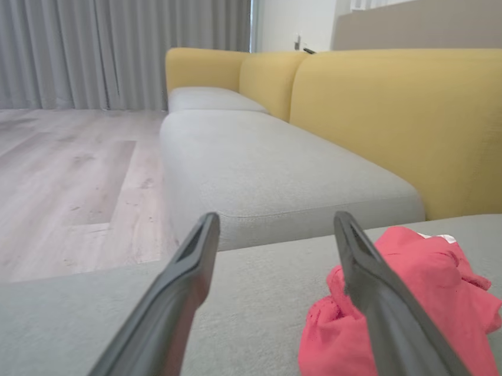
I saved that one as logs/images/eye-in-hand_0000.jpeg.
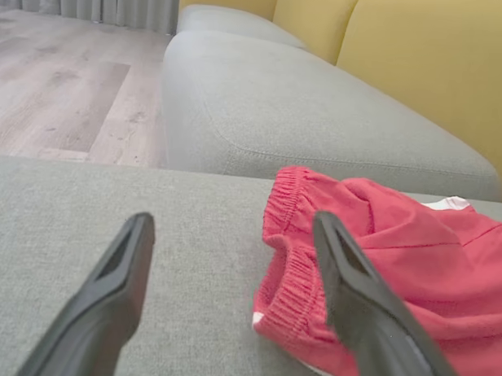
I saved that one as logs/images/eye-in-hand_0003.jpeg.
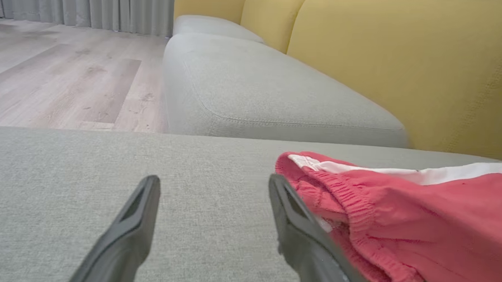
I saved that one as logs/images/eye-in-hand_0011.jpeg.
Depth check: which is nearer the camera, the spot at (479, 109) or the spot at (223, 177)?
the spot at (223, 177)

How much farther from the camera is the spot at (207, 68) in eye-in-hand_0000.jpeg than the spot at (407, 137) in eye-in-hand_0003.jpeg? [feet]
6.2 ft

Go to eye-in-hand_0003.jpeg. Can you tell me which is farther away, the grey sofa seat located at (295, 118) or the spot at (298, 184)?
the grey sofa seat located at (295, 118)

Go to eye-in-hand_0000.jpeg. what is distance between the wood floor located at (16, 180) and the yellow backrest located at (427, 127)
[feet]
5.7 ft

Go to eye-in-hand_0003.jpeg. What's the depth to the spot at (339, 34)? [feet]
5.4 ft

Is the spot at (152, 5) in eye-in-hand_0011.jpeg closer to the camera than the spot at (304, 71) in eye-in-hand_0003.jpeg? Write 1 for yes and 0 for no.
0

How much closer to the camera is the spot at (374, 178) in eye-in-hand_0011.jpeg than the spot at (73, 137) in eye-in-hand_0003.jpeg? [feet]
3.4 ft

